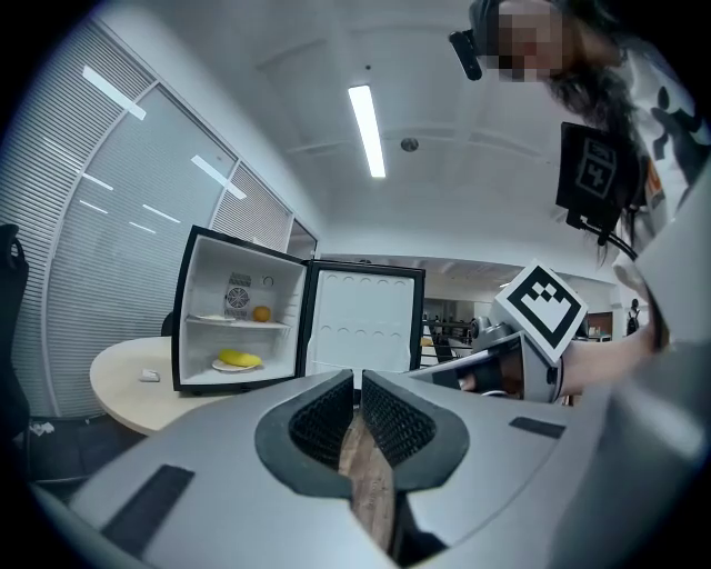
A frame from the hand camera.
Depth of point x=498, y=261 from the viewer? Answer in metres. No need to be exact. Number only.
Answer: 2.15
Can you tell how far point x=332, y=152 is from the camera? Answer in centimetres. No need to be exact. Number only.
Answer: 196
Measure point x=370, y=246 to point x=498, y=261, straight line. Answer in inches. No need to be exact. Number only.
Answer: 82
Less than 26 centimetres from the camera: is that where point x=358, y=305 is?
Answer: no
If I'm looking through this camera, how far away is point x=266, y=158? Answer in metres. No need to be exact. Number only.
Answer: 1.57
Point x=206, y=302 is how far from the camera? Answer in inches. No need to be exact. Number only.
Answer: 20
